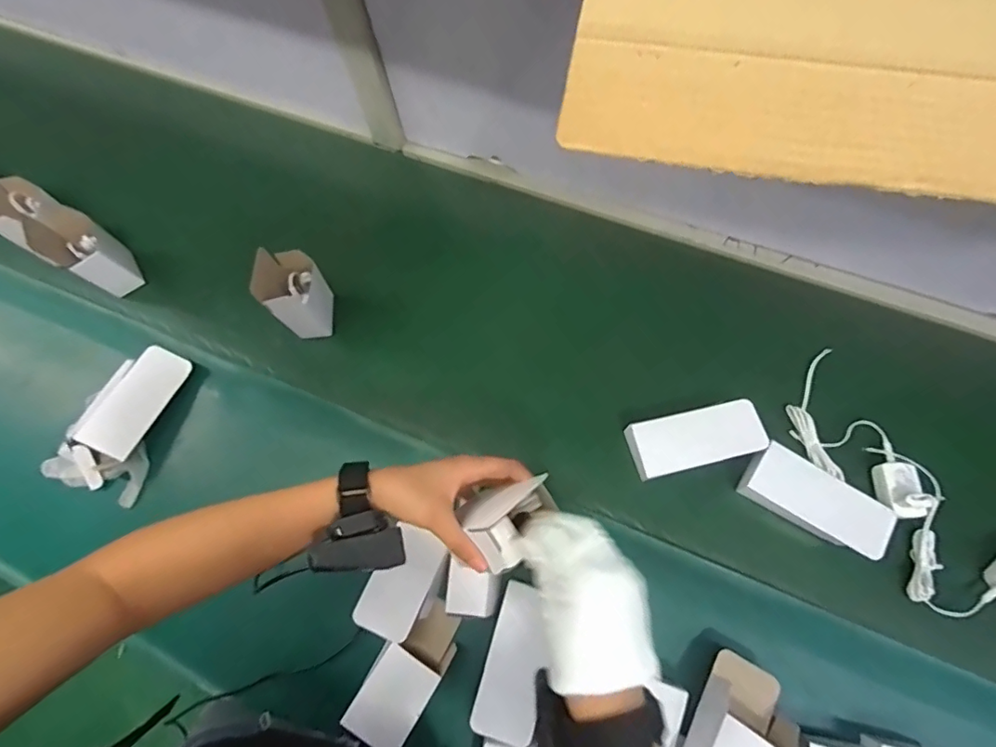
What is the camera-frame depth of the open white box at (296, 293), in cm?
66.5
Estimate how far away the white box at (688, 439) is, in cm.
59.4
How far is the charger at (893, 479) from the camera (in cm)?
60.4
